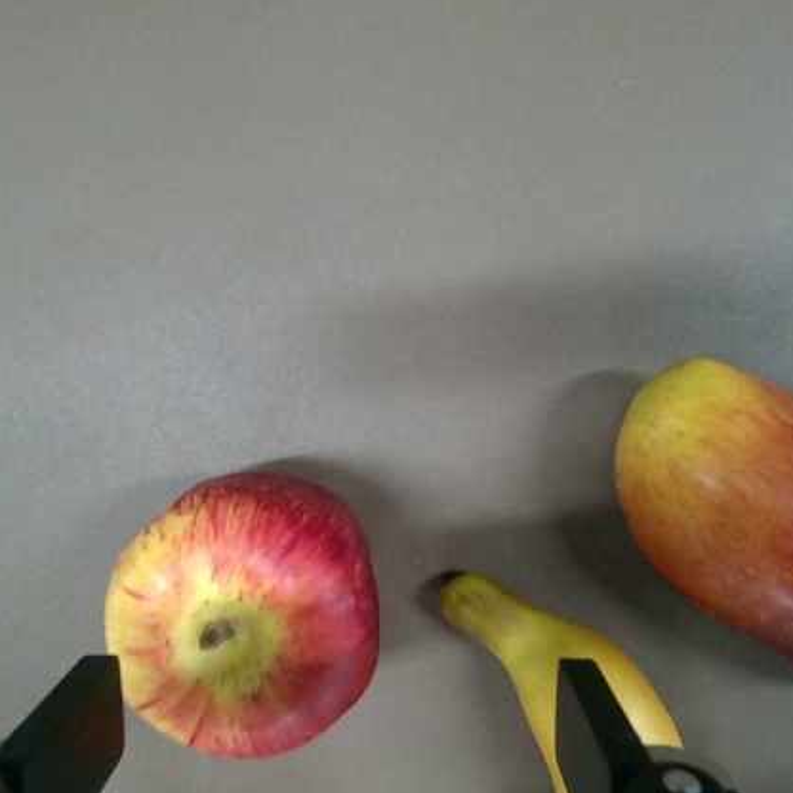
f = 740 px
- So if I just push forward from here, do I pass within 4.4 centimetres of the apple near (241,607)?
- yes
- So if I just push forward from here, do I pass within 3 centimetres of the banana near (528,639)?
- no
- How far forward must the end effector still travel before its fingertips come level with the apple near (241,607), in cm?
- roughly 1 centimetre
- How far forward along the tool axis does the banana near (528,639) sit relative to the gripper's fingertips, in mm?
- roughly 48 millimetres
